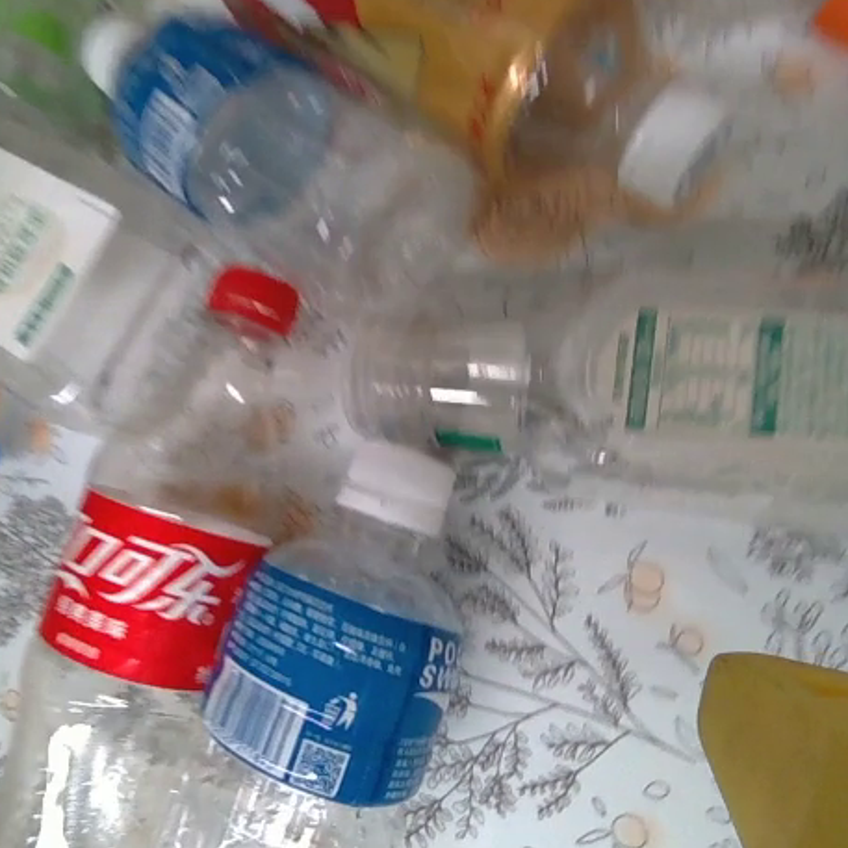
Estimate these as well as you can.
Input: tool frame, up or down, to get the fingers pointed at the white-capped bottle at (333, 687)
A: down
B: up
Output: A: down
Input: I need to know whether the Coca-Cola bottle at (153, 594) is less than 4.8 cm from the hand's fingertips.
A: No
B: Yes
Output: A: No
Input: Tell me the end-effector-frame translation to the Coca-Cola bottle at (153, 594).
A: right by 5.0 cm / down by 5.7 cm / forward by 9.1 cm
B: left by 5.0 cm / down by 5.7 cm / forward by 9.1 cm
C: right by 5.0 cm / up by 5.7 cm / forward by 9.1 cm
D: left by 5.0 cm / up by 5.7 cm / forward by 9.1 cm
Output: B: left by 5.0 cm / down by 5.7 cm / forward by 9.1 cm
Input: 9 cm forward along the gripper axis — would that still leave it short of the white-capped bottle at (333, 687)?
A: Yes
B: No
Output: B: No
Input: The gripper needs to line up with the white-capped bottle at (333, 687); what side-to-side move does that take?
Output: Left by 0.1 cm.
